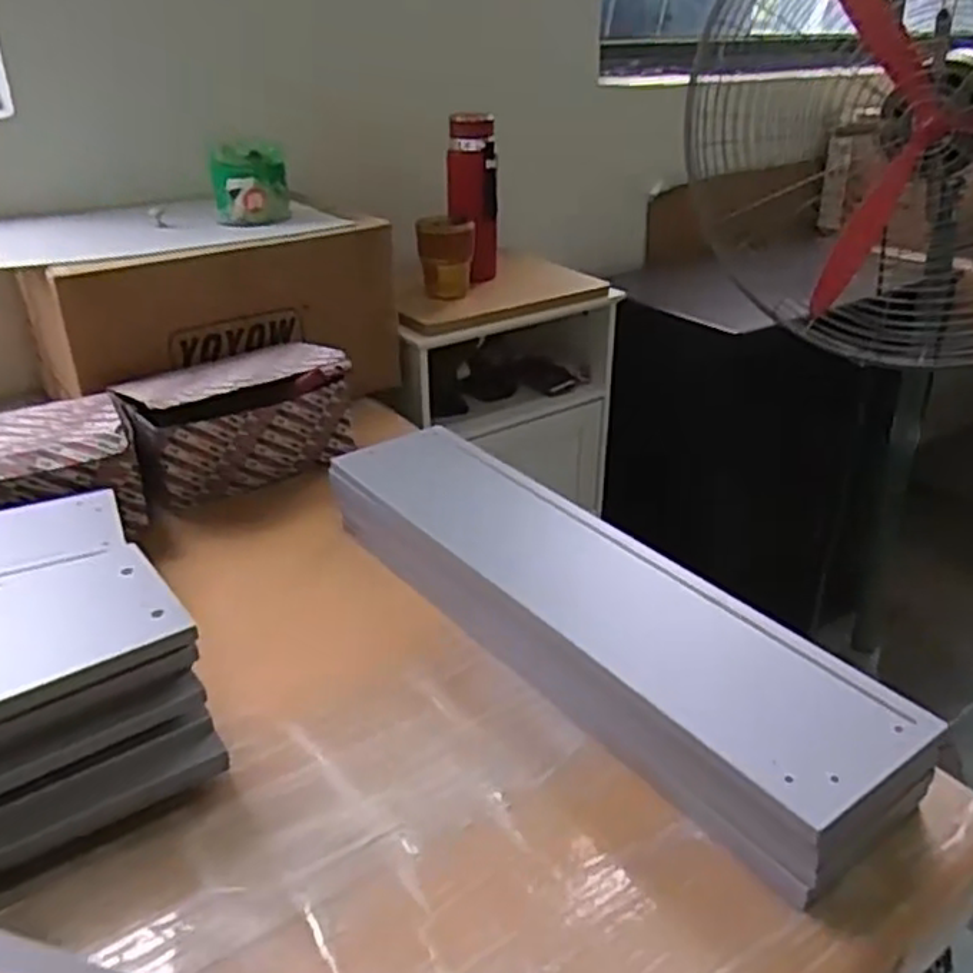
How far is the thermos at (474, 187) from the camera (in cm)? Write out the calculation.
Edges: (473, 113), (472, 283)
Actual size across the line of sight ~ 26.8 cm
Apparent size = sqrt((473 - 472)**2 + (283 - 113)**2) = 170 px
Focal length ~ 870 px
Distance = focal length * actual size / apparent size = 870 * 26.8 / 170 = 137.2 cm
